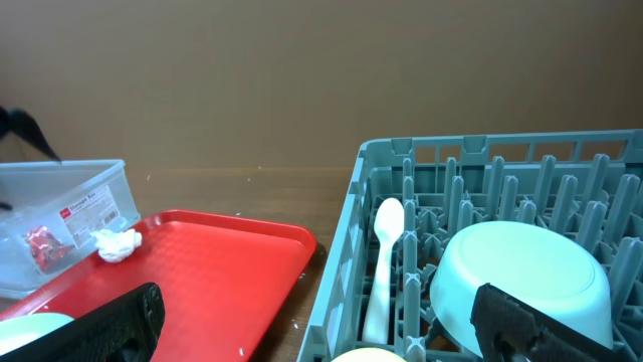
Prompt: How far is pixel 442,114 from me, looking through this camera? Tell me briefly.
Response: Depth: 56.2 cm.

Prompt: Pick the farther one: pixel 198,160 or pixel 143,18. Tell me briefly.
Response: That would be pixel 198,160.

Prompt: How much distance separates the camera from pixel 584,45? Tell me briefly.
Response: 47.3 cm or so.

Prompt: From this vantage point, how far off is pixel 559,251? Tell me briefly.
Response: Around 22.6 cm.

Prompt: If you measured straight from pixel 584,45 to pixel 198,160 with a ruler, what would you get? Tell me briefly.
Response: The distance is about 72.2 cm.

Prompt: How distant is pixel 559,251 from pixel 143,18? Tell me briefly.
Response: Best guess: 72.7 cm.

